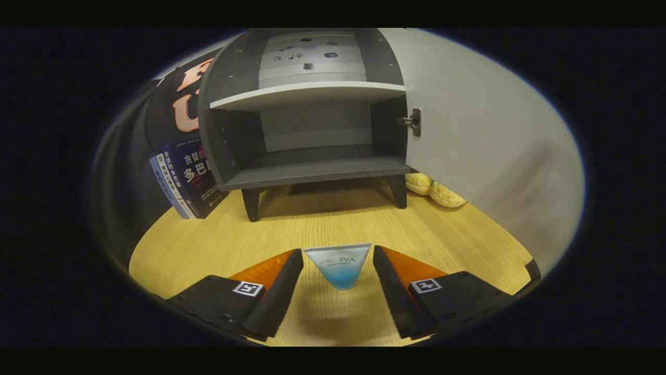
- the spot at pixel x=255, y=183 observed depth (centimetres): 30.0
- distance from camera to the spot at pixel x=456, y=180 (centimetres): 20.4
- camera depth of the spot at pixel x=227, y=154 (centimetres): 31.1
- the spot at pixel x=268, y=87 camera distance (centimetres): 41.0
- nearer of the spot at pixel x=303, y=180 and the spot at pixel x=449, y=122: spot at pixel x=449, y=122
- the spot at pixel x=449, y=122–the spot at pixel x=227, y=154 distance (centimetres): 42.2
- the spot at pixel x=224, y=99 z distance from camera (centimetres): 22.6
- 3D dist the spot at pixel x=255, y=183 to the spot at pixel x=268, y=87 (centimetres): 39.0
